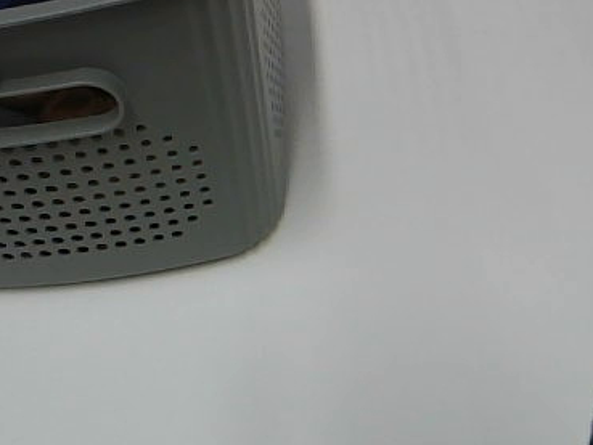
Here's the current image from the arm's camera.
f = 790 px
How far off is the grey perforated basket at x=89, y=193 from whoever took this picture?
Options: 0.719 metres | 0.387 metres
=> 0.387 metres
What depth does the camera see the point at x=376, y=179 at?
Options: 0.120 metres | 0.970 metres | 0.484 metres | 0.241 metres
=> 0.484 metres
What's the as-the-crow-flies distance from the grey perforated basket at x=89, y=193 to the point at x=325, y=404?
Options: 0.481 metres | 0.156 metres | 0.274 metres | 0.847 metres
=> 0.156 metres
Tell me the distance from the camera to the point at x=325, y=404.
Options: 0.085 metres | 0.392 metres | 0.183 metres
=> 0.392 metres
